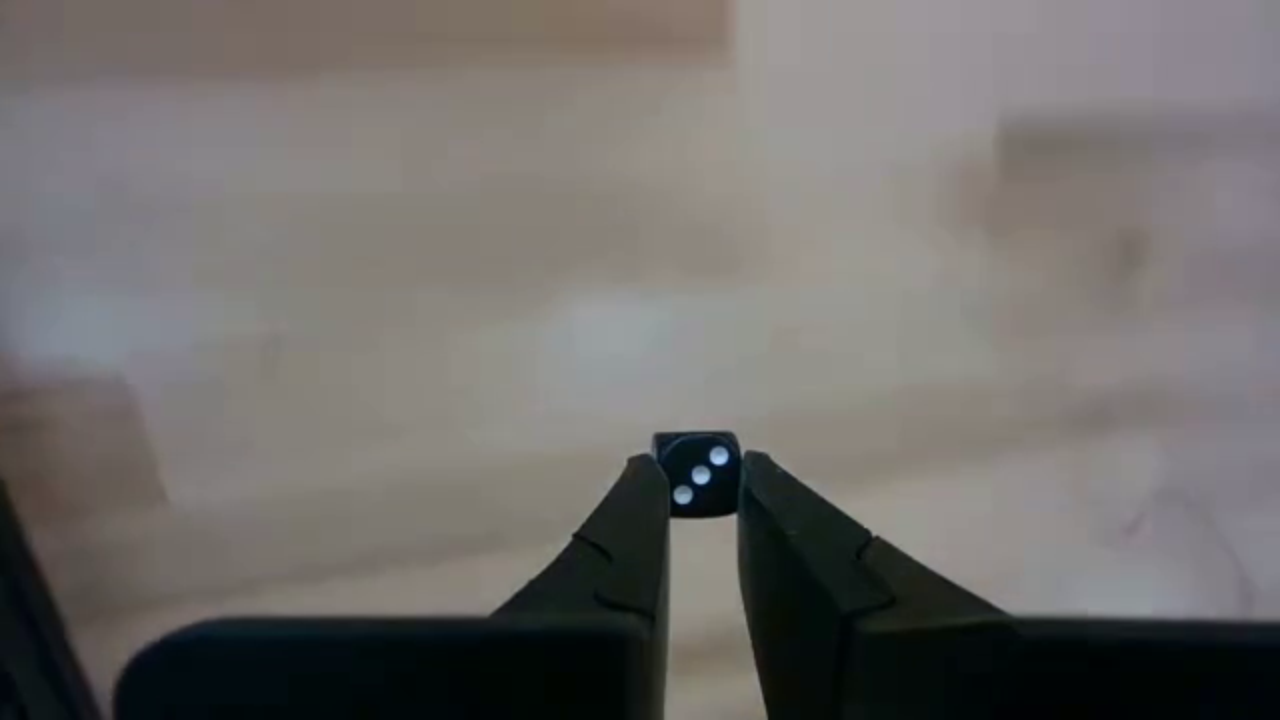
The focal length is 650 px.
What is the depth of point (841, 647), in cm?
6.2
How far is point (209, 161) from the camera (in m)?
0.16
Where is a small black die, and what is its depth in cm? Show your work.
Location: (701, 457)
Edge pixels: (697, 433), (697, 517)
Span in pixels = 517 − 433 = 84 px
Actual span ≈ 1.3 cm
Depth = focal length × actual span / span in pixels = 650 × 1.3 / 84 = 10.1 cm
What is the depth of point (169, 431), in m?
0.17
